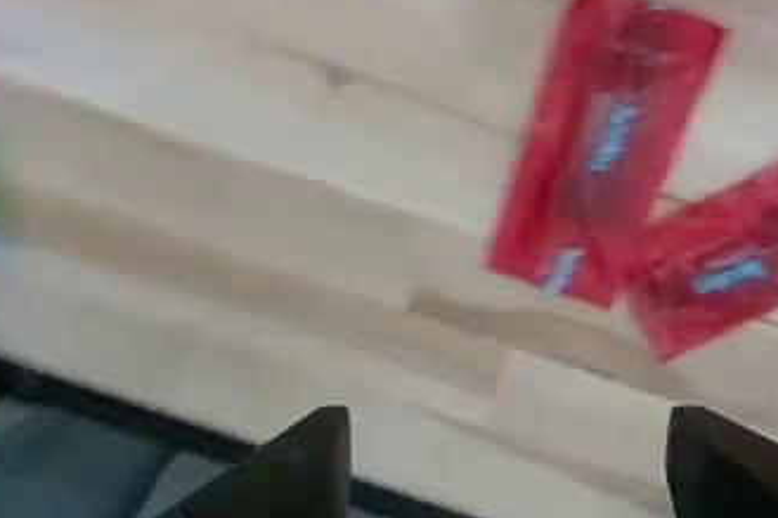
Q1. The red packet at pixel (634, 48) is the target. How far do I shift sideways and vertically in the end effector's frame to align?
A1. 5.3 centimetres to the right / 5.1 centimetres up.

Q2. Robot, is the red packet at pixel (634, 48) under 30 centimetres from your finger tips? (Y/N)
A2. Y.

